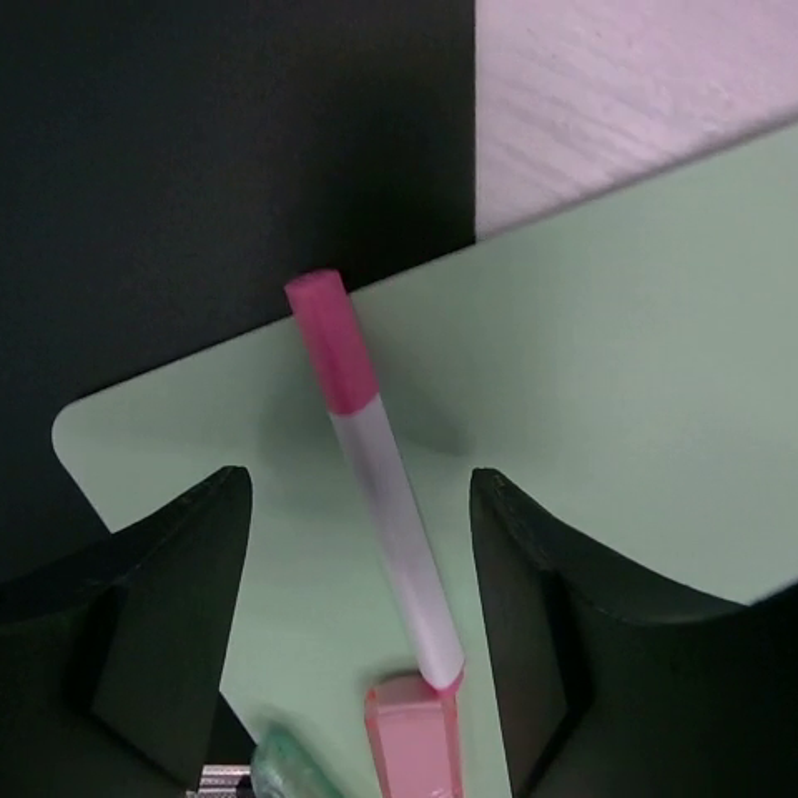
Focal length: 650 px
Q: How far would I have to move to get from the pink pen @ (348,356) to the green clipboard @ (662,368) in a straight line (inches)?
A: 2.9 inches
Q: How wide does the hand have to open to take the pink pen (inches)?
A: 0.5 inches
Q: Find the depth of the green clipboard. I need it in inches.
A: 5.9 inches
